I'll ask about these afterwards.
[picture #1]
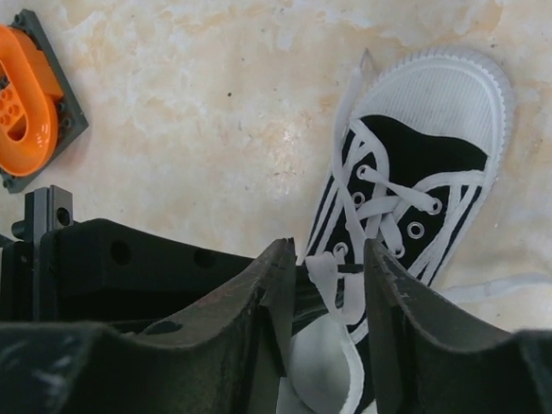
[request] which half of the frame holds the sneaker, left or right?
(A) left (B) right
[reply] B
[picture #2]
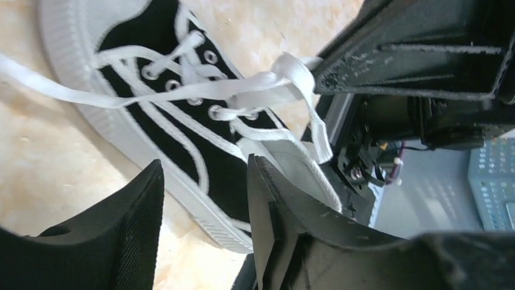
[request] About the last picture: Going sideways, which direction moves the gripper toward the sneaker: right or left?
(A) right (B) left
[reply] B
